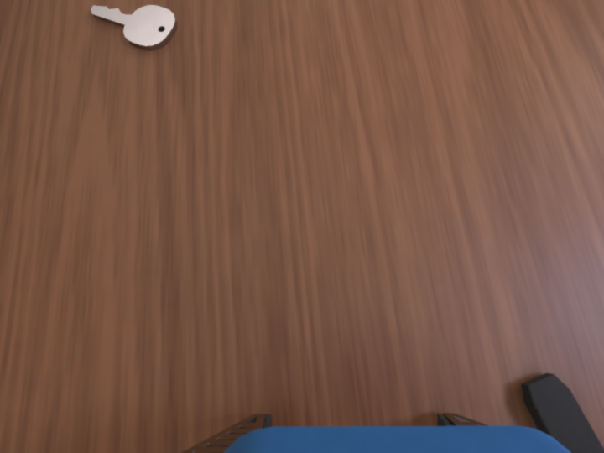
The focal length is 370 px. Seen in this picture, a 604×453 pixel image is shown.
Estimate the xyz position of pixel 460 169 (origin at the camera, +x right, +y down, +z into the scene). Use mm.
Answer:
(72, -26, 166)

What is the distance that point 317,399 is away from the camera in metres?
0.142

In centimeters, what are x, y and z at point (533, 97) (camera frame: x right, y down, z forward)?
(11.0, -6.1, 17.4)

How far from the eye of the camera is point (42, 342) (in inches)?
6.18

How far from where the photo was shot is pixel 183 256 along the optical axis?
164 millimetres

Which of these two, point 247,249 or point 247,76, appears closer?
point 247,249

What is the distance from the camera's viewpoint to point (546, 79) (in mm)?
177

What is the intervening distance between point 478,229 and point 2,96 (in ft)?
0.826

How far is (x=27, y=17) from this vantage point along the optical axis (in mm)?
215

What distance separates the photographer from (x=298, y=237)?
0.532ft

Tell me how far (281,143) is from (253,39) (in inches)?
2.59

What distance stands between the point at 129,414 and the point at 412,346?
11.5 centimetres

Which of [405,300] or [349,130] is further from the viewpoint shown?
[349,130]

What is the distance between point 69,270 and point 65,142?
68mm

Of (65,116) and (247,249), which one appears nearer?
(247,249)

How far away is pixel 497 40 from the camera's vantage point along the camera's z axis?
185 millimetres

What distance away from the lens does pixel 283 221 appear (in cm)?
16.5
